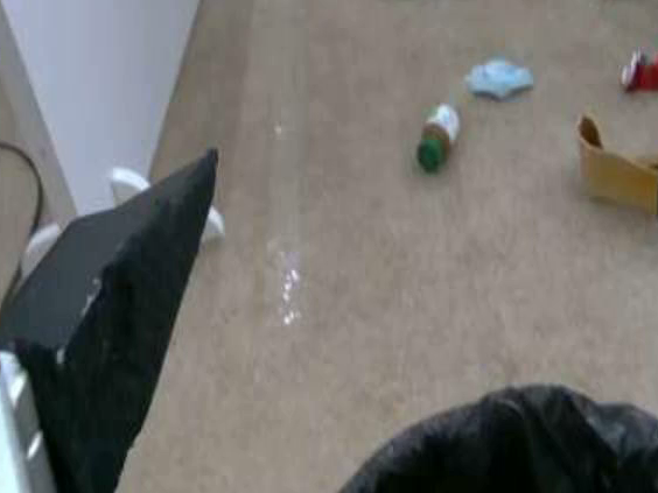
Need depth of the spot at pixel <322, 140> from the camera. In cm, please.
101.6 cm

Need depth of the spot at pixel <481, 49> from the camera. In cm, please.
114.1 cm

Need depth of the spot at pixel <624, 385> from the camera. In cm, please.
62.8 cm

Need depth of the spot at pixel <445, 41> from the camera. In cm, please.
118.2 cm

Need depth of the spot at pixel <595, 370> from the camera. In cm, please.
64.7 cm

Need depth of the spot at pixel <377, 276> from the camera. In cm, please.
79.1 cm

